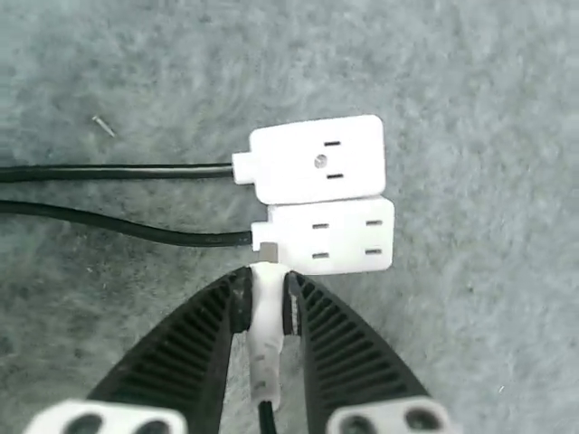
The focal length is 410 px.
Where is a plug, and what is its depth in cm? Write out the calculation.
Position in the image: (322, 160)
Opposite edges: (233, 169), (383, 154)
Apparent size = √((383 - 233)² + (169 - 154)²) = 151 px
Physical size ≈ 5.7 cm
Depth = focal length × physical size / apparent size = 410 × 5.7 / 151 = 15.5 cm
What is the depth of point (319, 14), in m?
0.16
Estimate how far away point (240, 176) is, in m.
0.15
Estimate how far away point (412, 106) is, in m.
0.18
